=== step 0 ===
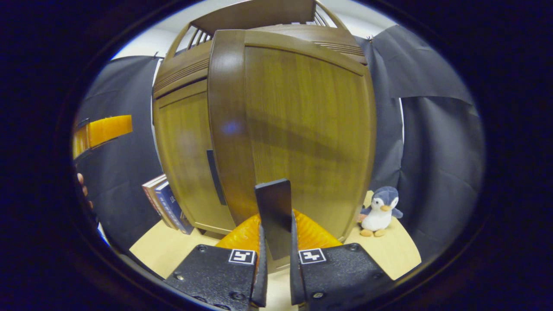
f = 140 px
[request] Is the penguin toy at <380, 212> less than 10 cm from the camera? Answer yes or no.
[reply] no
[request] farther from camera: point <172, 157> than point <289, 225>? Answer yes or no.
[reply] yes
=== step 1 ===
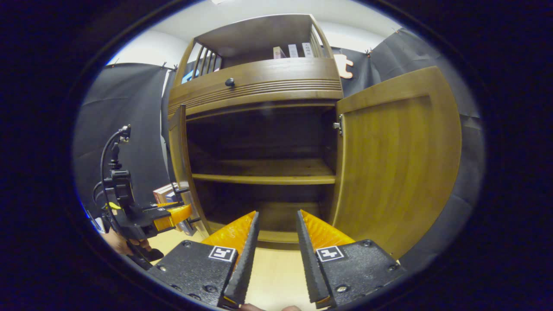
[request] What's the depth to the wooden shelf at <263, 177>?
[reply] ~41.9 cm
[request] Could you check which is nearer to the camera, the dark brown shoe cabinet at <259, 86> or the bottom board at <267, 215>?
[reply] the dark brown shoe cabinet
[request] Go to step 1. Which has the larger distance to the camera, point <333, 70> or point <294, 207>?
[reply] point <294, 207>
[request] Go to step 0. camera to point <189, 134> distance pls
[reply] ~17.6 cm
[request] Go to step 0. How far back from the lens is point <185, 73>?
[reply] ~14.0 cm
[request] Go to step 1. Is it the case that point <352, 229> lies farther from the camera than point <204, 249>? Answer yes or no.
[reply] yes
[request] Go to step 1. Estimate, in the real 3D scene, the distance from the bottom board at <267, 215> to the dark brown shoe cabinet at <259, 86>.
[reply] ~63.5 cm
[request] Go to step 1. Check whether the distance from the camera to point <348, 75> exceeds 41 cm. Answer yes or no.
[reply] yes
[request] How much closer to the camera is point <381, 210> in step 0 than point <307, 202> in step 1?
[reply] 49.1 cm
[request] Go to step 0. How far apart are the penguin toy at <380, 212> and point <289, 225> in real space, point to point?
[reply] ~31.7 cm
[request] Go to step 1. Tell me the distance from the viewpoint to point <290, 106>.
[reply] ~33.1 cm
